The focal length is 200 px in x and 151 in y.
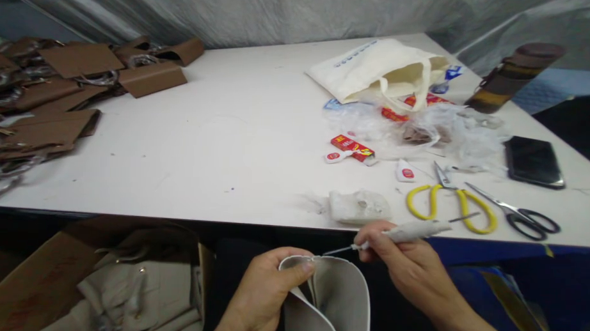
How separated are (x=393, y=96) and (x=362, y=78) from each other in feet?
0.41

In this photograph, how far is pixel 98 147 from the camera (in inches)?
22.59

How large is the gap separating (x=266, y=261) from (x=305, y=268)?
2.09 inches

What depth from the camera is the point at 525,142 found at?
490mm

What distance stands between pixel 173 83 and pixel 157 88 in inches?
2.74

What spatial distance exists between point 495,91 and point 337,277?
2.239 feet

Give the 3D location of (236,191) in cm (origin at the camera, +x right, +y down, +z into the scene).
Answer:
(-13.5, 7.5, 46.3)

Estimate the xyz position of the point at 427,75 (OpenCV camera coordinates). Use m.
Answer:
(0.372, -0.343, 0.564)

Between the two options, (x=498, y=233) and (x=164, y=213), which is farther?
(x=164, y=213)

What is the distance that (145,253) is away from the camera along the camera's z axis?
2.609 ft

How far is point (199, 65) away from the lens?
93.1cm

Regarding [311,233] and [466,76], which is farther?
[466,76]

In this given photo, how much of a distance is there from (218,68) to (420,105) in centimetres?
89.4

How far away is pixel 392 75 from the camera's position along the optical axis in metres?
0.70

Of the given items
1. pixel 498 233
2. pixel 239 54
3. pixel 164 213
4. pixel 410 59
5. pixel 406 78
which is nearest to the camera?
pixel 498 233

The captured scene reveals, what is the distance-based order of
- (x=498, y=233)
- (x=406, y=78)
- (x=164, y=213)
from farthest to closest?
1. (x=406, y=78)
2. (x=164, y=213)
3. (x=498, y=233)

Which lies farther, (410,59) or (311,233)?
(410,59)

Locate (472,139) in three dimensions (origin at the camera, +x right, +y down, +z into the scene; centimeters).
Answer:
(37.2, -7.8, 45.6)

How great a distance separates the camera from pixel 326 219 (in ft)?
1.35

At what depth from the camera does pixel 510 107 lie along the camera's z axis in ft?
1.91

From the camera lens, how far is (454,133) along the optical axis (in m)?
0.48

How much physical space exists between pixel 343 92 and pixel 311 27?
2.500 ft

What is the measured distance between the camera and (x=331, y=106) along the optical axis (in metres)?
0.62
